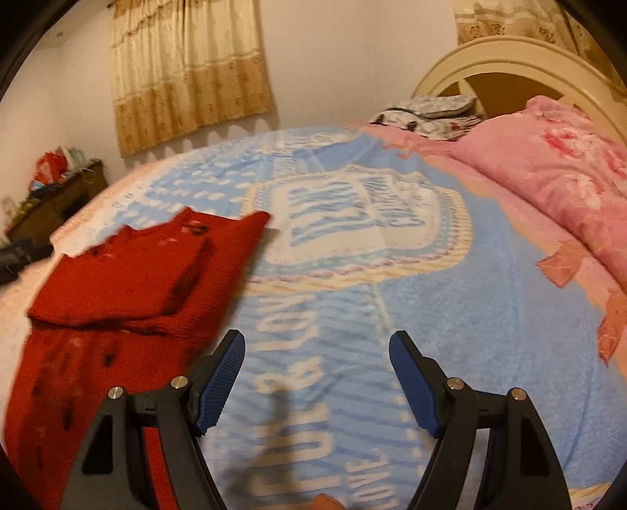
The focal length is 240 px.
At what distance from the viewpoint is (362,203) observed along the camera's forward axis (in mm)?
310

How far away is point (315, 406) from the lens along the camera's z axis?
0.12m

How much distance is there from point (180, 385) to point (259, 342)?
0.323 ft

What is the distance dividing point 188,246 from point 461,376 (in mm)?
292

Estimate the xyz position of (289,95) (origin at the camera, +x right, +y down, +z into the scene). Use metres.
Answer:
(-0.217, -1.474, 1.638)

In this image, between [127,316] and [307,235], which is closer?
[127,316]

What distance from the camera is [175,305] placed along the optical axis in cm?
16.1

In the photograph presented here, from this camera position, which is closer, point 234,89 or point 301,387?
point 301,387

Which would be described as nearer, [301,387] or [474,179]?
[301,387]

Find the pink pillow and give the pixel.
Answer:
[557, 173]

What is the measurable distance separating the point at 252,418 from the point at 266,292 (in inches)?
4.34

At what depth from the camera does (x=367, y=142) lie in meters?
0.65

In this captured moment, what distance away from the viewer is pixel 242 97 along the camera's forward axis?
1538 mm

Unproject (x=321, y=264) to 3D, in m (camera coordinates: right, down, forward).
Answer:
(0.005, -0.006, 0.227)

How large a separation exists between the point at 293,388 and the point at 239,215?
0.26 m

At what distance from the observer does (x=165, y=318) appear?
0.507 ft

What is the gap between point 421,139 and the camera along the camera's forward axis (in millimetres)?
687

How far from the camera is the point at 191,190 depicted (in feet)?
1.50
